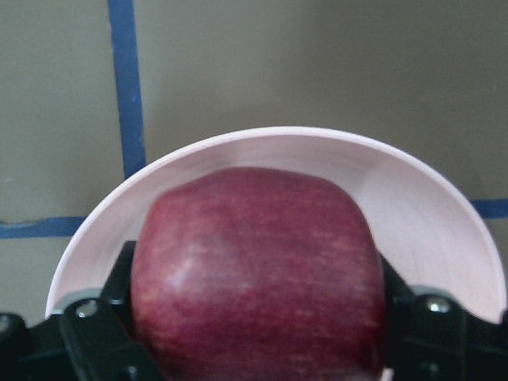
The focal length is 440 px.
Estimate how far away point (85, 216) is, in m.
0.198
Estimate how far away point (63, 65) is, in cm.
17.7
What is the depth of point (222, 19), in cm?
17.3
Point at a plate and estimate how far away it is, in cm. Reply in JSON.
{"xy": [427, 228], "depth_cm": 18.8}
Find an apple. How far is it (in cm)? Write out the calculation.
Pixel: (256, 277)
Edges: (131, 274), (381, 274)
Size in pixels = 381 − 131 = 250 px
True size ≈ 6.7 cm
Distance = focal length × true size ÷ size in pixels = 440 × 6.7 ÷ 250 = 11.8 cm
